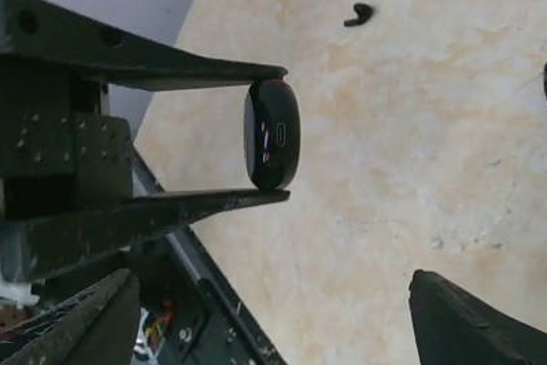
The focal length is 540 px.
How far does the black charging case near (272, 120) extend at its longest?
46 millimetres

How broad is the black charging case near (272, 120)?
24 millimetres

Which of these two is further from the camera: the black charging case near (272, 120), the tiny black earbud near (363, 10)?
the tiny black earbud

